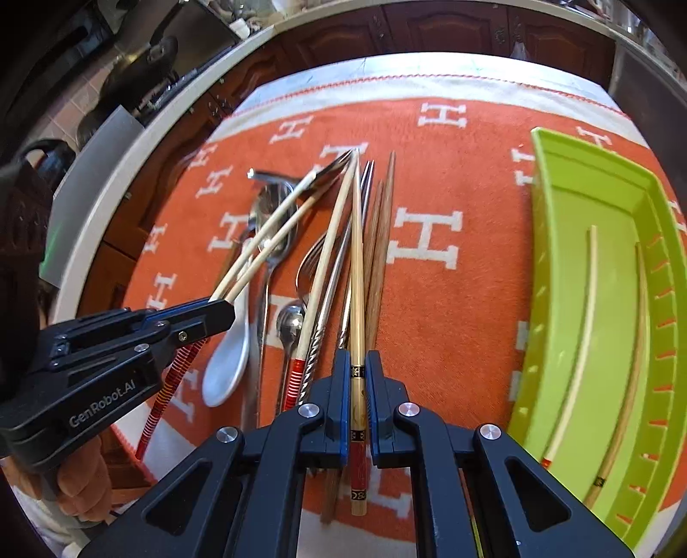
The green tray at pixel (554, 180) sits 5.5 inches from the camera.
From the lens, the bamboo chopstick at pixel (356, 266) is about 5.7 inches away.
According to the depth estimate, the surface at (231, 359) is 6.2 inches from the camera.
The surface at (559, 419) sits 4.0 inches from the camera.
